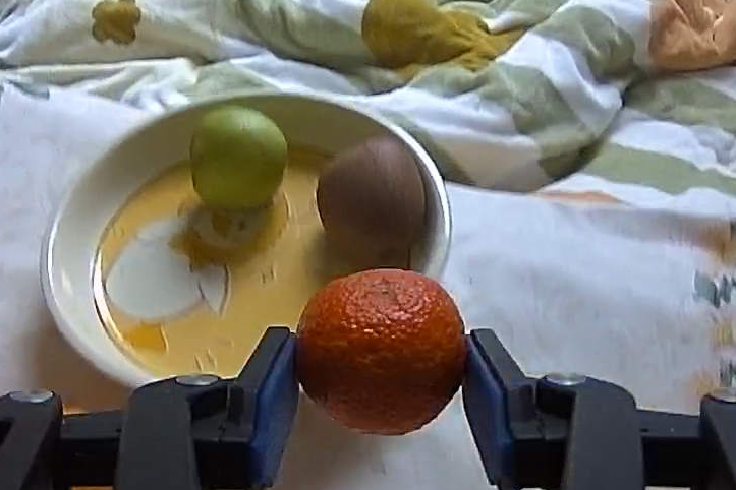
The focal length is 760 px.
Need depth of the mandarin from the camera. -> 0.121 meters
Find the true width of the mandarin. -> 0.029 meters
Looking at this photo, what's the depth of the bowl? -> 0.364 meters
